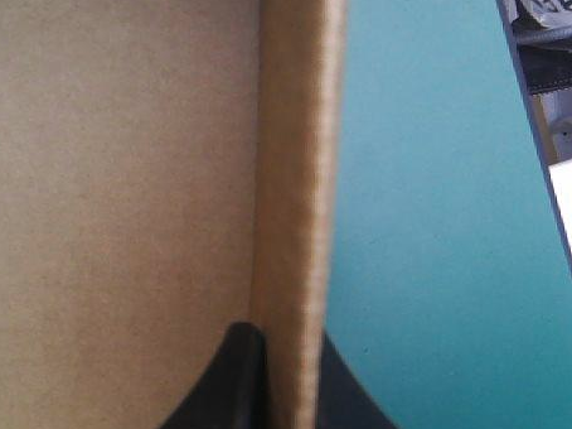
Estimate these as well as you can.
[request] How far is the surface at (465, 75) from where the picture was taken? Use millimeters.
[reply] 219 mm
[request] Which is nearer to us in this shot, the surface at (88, 86) or the surface at (368, 18)?
[reply] the surface at (88, 86)
[request] The surface at (62, 87) is how far from the camera? Use millimeters.
[reply] 174 mm
[request] What's the depth of the surface at (411, 328) in this frame? Use millimeters.
[reply] 223 mm
[request] Farther one, the surface at (246, 152) or the surface at (296, 353)?
[reply] the surface at (246, 152)
